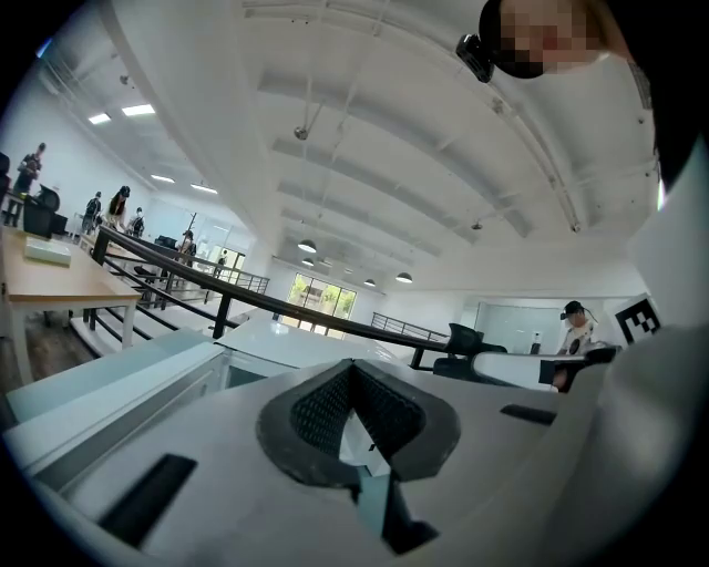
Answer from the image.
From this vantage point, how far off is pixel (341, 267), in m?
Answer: 6.303 metres
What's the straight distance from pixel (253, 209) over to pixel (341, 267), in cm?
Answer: 358.6 centimetres
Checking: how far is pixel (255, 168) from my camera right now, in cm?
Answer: 291.1 centimetres
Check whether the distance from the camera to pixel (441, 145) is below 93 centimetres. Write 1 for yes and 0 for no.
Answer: 0
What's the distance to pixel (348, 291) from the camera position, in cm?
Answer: 624.5 centimetres
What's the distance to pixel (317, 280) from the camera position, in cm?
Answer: 593.8 centimetres
